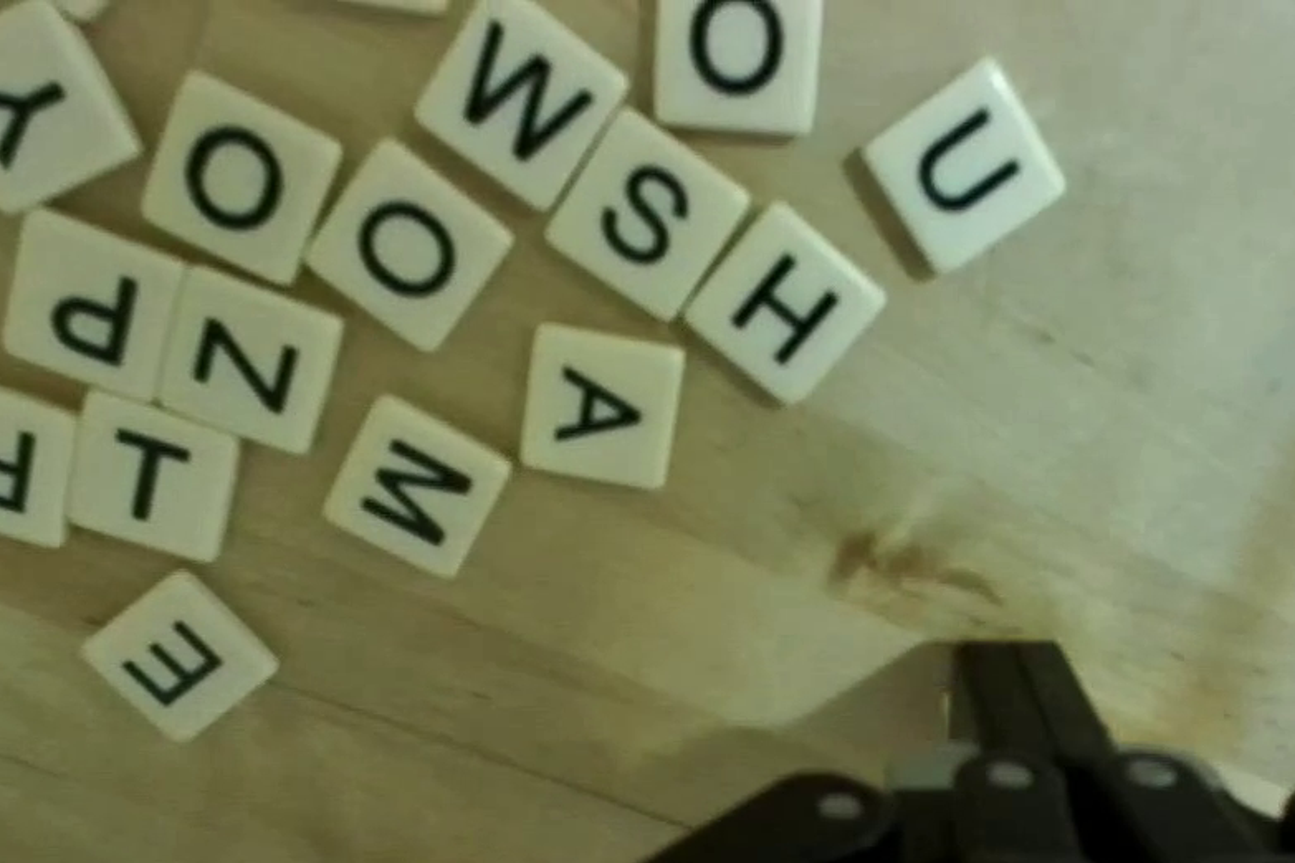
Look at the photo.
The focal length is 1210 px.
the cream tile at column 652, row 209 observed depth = 146 mm.
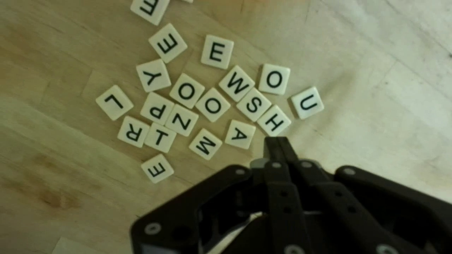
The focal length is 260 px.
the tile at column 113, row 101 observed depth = 179 mm.
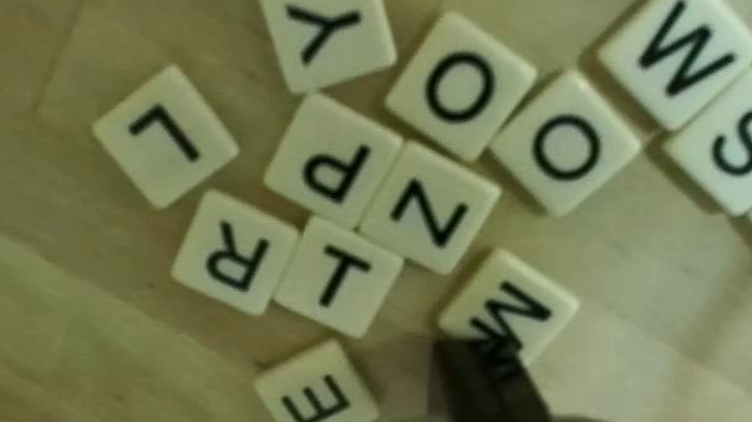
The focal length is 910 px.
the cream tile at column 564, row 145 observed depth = 153 mm.
